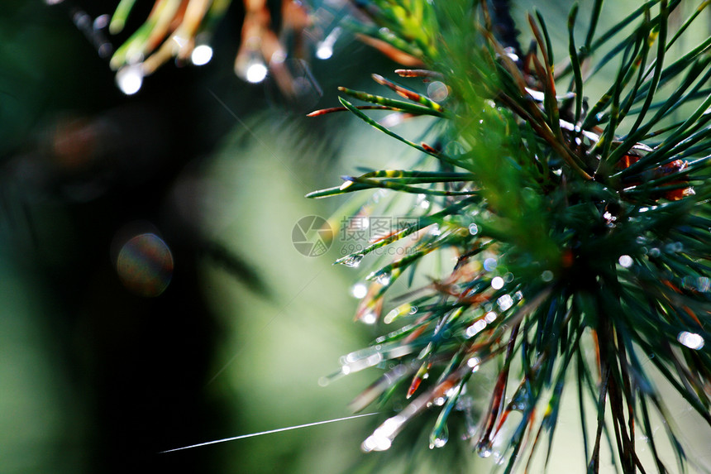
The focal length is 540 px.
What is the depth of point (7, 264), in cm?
12.1
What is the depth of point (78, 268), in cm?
12.2
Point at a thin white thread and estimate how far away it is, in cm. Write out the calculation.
Pixel: (268, 432)
Opposite edges: (159, 453), (377, 412)
Span in pixels = √((377 − 159)² + (453 − 412)²) = 222 px
Actual span ≈ 5.0 cm
Depth = focal length × actual span ÷ span in pixels = 540 × 5.0 ÷ 222 = 12.2 cm
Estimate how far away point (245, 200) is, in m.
0.131
